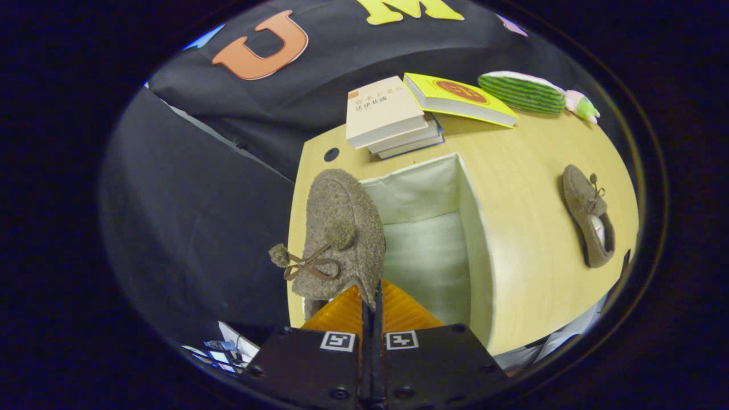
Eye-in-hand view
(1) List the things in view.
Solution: In view are two brown shoes, an open box, some books, a green striped plush, a wooden table, dark cloth, large coloured letters and a gripper.
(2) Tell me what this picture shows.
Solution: It shows a fisheye view of a gripper holding a brown shoe next to an open box on a wooden table, with another shoe, books and a plush nearby.
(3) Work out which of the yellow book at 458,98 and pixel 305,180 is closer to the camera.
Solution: The yellow book at 458,98.
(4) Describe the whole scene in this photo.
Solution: A gripper with orange fingers holds a fuzzy brown shoe with a bow and pom-poms beside an open, pale fabric-lined box on a light wooden table. A matching shoe sits on the right of the table, with a stack of books and a green striped plush toward the back. Dark cloth and large colourful letters are visible behind the table.
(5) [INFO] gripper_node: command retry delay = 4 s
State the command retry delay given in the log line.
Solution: The command retry delay is 4 s.
